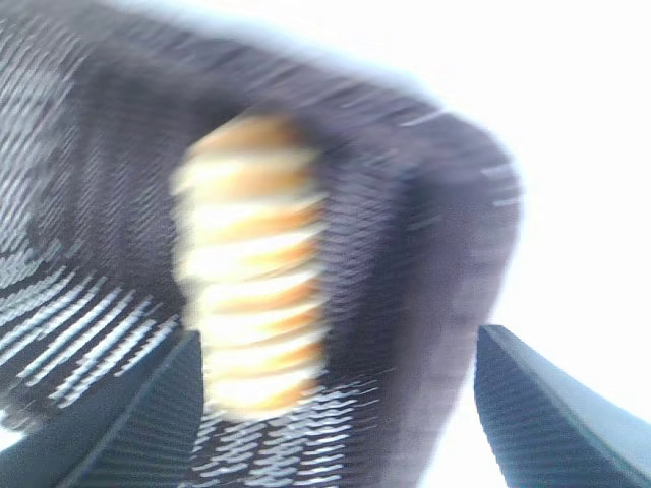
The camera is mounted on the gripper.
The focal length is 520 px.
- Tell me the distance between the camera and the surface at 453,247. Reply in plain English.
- The estimated depth of the surface at 453,247 from the camera is 30 cm.
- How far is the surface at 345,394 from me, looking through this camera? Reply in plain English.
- The distance between the lens and the surface at 345,394 is 33 cm.
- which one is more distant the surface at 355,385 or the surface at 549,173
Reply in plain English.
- Seen from the camera, of the surface at 355,385 and the surface at 549,173 the further one is the surface at 355,385.
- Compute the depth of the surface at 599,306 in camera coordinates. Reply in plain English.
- The surface at 599,306 has a depth from the camera of 29 cm.
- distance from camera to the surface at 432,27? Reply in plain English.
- The surface at 432,27 lies at roughly 28 cm from the camera.
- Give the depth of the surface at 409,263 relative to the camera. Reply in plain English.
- The surface at 409,263 sits 31 cm from the camera.
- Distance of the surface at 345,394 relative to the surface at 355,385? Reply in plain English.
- In the real scene, the surface at 355,385 and the surface at 345,394 are separated by 1 cm, point to point.
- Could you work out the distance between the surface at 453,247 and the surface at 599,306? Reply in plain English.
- Between the surface at 453,247 and the surface at 599,306, the distance is 8 cm.
